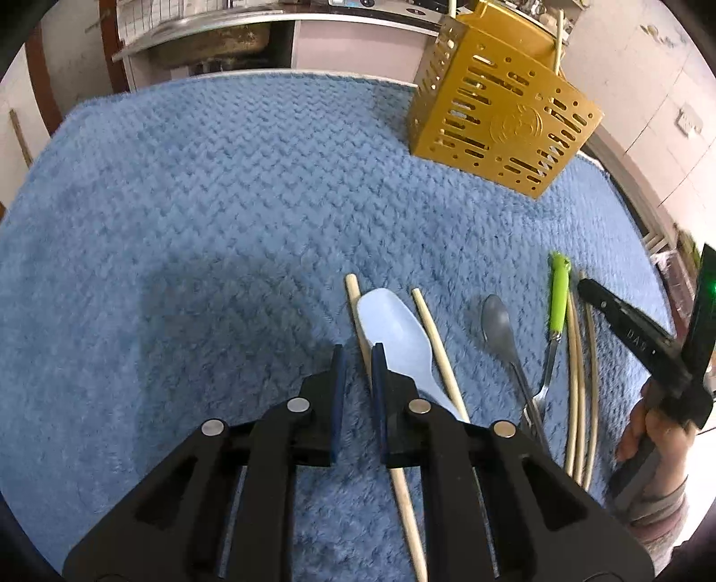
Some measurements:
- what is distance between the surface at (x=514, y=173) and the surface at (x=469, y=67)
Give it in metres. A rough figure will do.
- 0.12 m
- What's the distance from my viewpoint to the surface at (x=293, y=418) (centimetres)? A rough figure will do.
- 7 cm
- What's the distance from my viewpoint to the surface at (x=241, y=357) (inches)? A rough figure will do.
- 5 in
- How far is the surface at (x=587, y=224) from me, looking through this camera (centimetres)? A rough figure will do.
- 26 cm
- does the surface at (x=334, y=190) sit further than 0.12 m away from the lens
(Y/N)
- Y
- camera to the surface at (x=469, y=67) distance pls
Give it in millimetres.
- 140 mm
